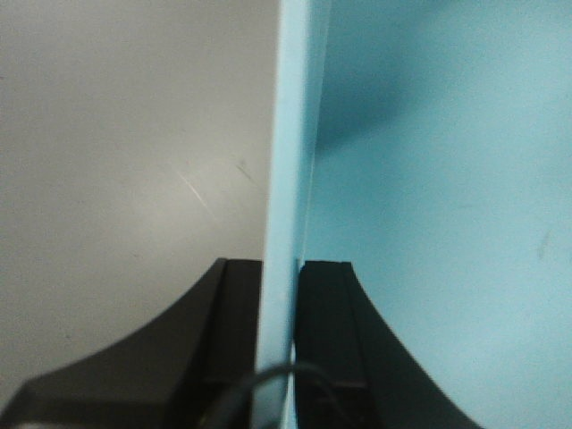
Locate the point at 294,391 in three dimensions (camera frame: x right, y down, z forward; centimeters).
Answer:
(0.4, 4.0, 8.9)

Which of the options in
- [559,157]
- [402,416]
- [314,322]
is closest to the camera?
[402,416]

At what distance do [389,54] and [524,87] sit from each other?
0.06m

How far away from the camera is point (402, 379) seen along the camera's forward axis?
7.3cm

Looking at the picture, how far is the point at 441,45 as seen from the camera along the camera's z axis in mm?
195

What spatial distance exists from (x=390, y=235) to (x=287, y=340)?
13.8 centimetres

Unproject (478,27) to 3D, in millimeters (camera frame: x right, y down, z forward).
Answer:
(86, -71, 188)

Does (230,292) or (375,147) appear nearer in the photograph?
(230,292)

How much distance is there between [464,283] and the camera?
0.20 metres

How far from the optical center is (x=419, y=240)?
20.6 cm

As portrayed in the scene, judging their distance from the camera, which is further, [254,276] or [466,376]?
[466,376]

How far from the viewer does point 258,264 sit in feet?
0.36

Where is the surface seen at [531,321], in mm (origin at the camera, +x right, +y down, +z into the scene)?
(118, 58, 204)

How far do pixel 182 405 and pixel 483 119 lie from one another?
0.18 metres

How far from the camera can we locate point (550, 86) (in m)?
0.19

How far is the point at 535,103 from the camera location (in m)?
0.19

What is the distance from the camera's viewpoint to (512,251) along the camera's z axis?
0.20 meters

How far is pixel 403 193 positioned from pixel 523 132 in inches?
2.20

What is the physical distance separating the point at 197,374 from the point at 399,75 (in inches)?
6.75

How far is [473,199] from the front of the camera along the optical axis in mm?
202

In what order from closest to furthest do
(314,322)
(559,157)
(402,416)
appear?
(402,416) → (314,322) → (559,157)

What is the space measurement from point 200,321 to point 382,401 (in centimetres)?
3.6

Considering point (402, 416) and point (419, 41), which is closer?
point (402, 416)
